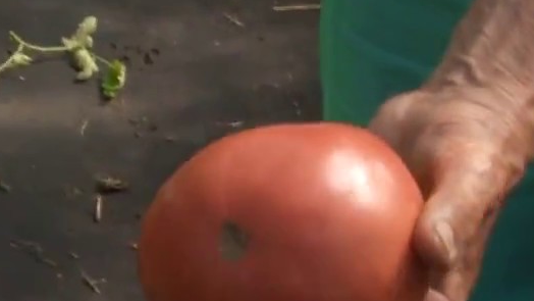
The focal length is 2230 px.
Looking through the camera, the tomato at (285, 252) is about 89.8 cm away.
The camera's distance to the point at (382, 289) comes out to 89.4 cm.
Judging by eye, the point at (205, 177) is 91.9 cm from the camera.
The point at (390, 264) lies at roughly 89.3 cm from the camera.
